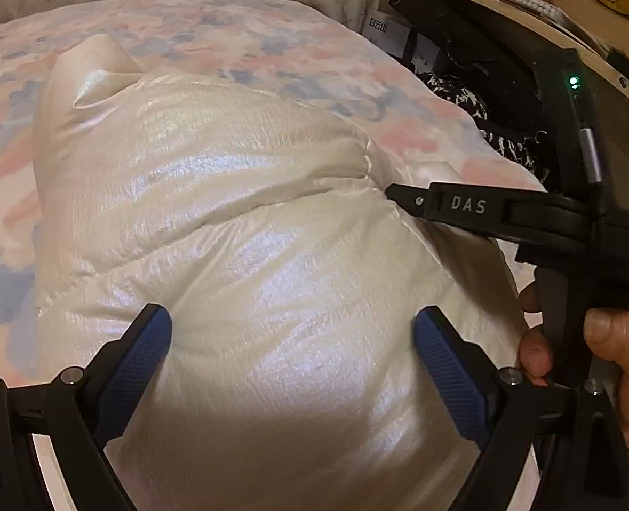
Operator: From where this photo was taken, how far away is point (406,213)?
Robot: approximately 14.0 cm
Operator: From where this photo was taken, how far away is point (463,35)?
Robot: approximately 89.1 cm
Operator: From where this photo was taken, how far away is point (411,88)?
Robot: approximately 54.7 cm
